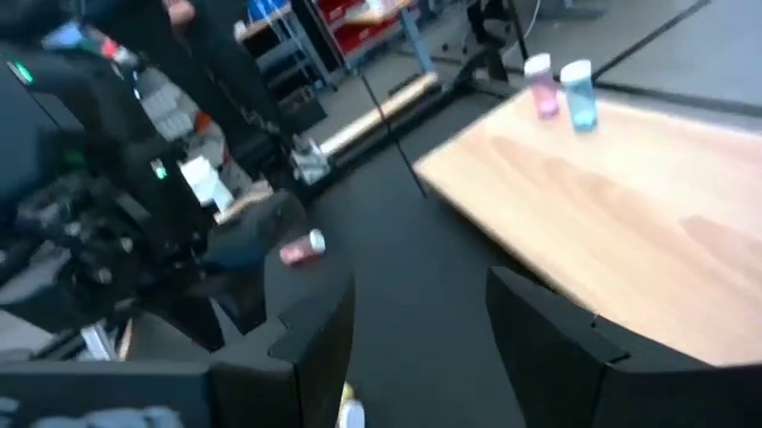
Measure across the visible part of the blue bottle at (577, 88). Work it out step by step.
Actual size ≈ 7.1 cm
Endpoints: (574, 61), (583, 132)
Size in the image = √((583 - 574)² + (132 - 61)²) = 72 px
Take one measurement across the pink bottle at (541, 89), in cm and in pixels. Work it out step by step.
Actual size ≈ 7.0 cm
Endpoints: (535, 56), (547, 118)
Size in the image = √((547 - 535)² + (118 - 56)²) = 63 px
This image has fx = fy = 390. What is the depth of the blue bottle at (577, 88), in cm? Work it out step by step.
Depth = focal length × actual size / size in the image = 390 × 7.1 / 72 = 38.5 cm
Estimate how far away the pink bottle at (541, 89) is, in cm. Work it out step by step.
Depth = focal length × actual size / size in the image = 390 × 7.0 / 63 = 43.3 cm
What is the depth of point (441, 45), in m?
3.406
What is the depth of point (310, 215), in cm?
63.3
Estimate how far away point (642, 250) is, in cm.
26.9
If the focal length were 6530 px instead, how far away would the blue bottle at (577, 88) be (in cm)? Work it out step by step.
Depth = focal length × actual size / size in the image = 6530 × 7.1 / 72 = 643.9 cm
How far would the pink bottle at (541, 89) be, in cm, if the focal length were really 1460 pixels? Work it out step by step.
Depth = focal length × actual size / size in the image = 1460 × 7.0 / 63 = 162.2 cm
